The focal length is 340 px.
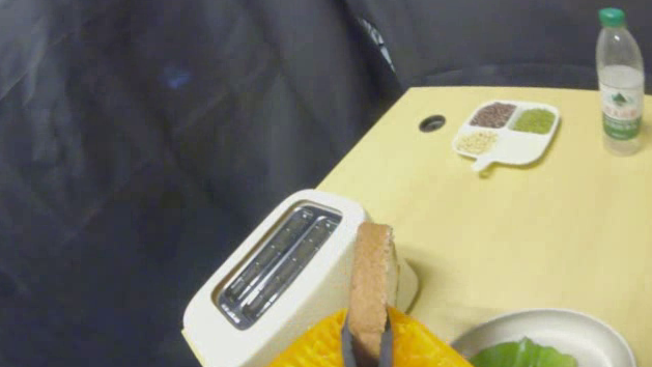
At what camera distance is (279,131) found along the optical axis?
0.831 m

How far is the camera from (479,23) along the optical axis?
58.0 centimetres

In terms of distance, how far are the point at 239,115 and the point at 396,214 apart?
49.4 cm

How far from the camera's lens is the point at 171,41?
656 millimetres

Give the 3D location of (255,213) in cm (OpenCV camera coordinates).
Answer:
(-18.1, 8.6, 85.5)

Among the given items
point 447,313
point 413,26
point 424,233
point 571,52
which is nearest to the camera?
point 447,313

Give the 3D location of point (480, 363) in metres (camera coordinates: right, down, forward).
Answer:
(0.131, 0.186, 0.240)

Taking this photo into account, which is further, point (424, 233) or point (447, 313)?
point (424, 233)

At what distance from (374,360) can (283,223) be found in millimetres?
224

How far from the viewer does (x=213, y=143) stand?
77.1 cm

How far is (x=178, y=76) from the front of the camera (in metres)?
0.690

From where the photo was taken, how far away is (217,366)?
0.711 feet

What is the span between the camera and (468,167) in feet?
1.556

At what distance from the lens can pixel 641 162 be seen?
0.298 meters

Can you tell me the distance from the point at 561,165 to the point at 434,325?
292mm

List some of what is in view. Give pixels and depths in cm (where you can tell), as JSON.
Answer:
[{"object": "clear bottle", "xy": [620, 83]}, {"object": "divided white dish", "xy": [509, 132], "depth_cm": 45.6}, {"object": "white toaster", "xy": [276, 282]}, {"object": "pale round plate", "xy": [611, 354], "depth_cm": 17.4}]

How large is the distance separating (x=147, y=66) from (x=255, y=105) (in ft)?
0.940

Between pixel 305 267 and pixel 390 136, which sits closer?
pixel 305 267
